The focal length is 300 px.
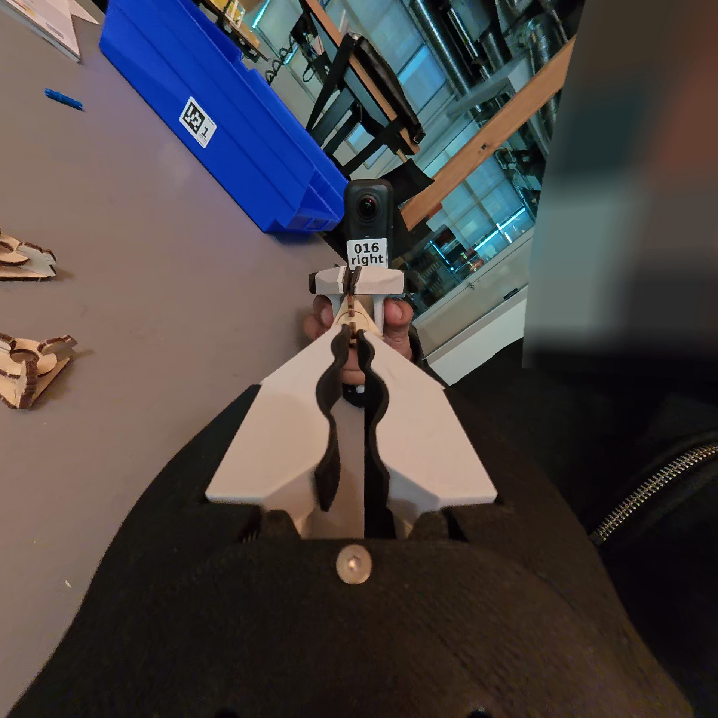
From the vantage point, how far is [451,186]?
2.481 meters

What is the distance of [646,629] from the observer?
0.135m

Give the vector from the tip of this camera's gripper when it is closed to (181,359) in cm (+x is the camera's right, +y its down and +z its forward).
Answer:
(-10.5, 1.5, 2.6)

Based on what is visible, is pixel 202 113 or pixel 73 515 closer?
pixel 73 515

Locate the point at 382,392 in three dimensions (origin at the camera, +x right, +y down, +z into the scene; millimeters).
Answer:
(8, 11, 97)

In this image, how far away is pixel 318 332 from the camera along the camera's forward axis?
0.269 meters

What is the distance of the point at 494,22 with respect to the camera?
3576 mm

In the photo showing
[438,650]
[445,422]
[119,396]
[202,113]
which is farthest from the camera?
[202,113]

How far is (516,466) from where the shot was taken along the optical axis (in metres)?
0.071

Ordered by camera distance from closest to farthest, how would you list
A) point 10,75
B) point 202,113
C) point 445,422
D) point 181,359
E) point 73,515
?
point 445,422, point 73,515, point 181,359, point 10,75, point 202,113

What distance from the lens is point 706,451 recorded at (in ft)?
0.523

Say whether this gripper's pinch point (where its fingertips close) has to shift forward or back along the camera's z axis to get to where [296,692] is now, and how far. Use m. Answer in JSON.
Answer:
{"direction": "back", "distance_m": 0.115}

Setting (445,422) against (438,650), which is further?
(445,422)

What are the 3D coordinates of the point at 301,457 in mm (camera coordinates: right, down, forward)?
(-14, 24, 72)

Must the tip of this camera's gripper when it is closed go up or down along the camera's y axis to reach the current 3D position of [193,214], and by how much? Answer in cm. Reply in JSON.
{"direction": "up", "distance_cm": 12.2}

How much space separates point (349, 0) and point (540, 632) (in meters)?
7.577

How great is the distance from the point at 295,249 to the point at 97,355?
0.330m

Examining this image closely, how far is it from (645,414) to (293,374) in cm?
22.9

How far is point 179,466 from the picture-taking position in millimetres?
71

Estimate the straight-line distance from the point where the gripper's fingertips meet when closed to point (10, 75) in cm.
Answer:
31.3

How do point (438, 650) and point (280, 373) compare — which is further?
point (280, 373)

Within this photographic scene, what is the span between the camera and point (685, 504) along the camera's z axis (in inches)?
5.94

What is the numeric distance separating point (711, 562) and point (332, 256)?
0.543 m

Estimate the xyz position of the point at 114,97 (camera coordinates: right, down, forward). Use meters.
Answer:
(-0.246, -0.263, 0.303)

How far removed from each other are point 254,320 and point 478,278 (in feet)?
13.037

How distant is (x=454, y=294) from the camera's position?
3.927 metres

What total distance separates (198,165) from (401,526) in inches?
17.25
